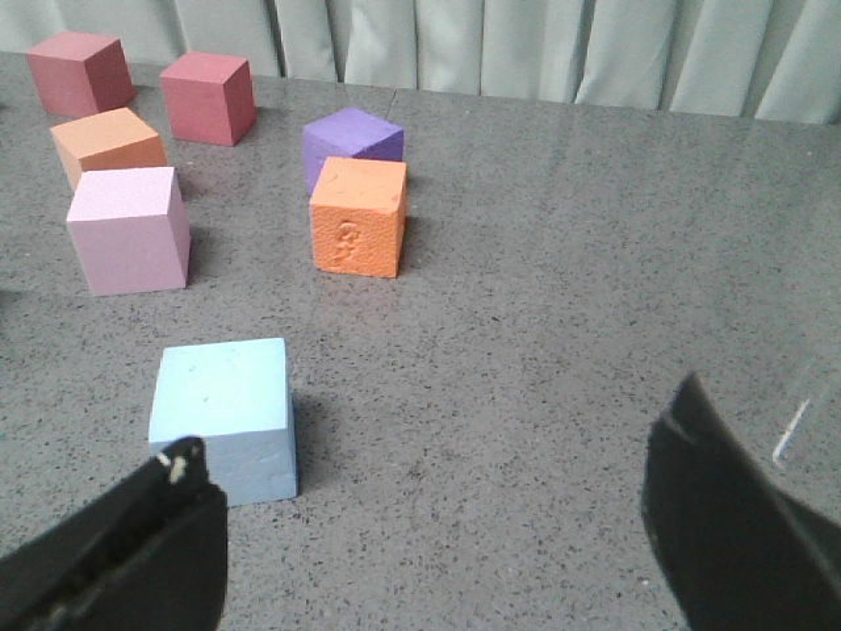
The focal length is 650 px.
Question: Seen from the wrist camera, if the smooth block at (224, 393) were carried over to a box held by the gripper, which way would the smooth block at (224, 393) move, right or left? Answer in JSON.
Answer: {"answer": "right"}

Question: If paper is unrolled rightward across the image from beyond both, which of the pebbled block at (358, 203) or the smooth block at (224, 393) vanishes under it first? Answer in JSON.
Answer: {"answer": "the smooth block"}

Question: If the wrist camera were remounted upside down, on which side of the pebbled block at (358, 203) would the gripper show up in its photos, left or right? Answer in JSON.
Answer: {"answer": "left"}

